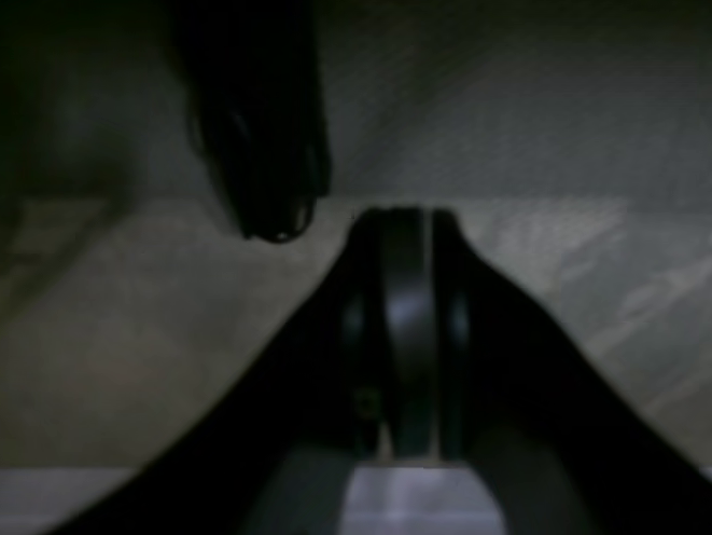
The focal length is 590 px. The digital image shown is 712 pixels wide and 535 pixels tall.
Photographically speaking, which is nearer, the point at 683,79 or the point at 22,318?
the point at 683,79

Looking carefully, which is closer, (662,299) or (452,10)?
(452,10)

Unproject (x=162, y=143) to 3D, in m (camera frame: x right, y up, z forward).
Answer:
(-0.209, 0.134, 0.688)

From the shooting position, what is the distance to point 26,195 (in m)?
0.74

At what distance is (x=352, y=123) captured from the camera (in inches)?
25.04

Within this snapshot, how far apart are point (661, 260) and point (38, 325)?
0.87 metres

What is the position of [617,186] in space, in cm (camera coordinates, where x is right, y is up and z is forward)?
(31.2, 9.7, 67.5)

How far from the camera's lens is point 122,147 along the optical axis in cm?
69.6

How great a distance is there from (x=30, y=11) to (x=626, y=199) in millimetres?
653

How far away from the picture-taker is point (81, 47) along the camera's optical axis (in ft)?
2.04

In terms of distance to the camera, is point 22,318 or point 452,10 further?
point 22,318

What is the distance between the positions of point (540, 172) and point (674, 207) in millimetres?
186

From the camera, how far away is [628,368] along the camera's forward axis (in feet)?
2.93

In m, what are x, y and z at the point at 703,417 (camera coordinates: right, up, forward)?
(0.622, -0.268, 0.977)

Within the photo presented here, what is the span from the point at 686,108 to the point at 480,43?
0.789 ft

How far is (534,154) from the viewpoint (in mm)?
653

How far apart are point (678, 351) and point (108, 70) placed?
0.85m

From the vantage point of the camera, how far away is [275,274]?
0.81 m

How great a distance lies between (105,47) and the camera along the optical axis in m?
0.62

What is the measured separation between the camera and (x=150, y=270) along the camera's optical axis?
813mm

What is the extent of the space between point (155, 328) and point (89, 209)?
0.21 metres
